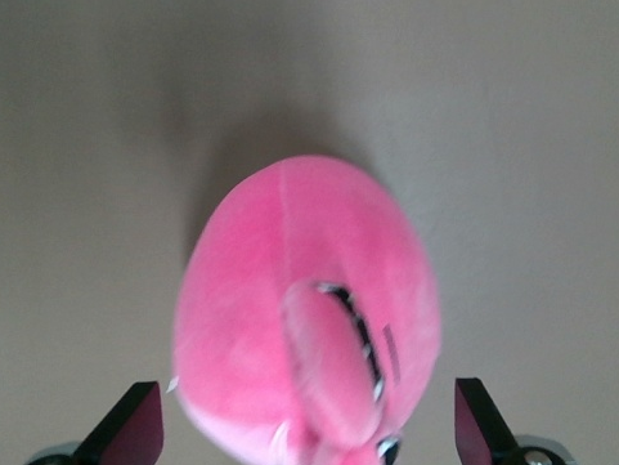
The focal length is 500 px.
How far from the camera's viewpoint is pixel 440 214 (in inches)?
13.87

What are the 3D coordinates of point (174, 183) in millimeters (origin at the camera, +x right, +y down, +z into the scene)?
(-94, -35, 354)

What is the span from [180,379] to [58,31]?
0.251m

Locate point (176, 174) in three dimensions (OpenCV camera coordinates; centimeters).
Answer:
(-9.2, -4.1, 35.3)

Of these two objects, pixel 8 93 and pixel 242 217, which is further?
pixel 8 93

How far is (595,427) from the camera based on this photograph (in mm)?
374

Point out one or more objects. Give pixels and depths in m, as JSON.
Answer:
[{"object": "toy", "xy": [300, 308], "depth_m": 0.193}]

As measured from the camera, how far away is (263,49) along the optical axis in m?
0.338

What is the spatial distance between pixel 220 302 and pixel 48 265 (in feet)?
0.630

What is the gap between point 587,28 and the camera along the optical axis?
32.9 cm

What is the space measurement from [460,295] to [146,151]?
24.6cm

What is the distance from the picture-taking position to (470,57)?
0.334m

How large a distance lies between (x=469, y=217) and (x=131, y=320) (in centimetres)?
25.4

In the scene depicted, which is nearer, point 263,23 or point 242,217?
point 242,217

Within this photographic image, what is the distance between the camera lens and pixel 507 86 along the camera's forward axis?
1.105 feet

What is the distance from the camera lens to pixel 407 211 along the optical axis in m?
0.353

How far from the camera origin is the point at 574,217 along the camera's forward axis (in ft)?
1.148

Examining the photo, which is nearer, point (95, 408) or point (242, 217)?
point (242, 217)
